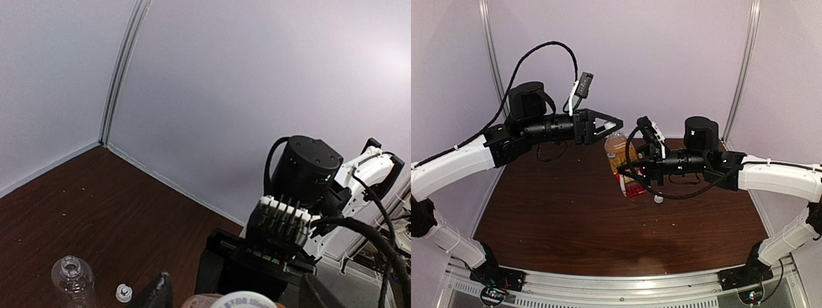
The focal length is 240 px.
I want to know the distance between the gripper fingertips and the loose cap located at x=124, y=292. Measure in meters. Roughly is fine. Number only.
0.42

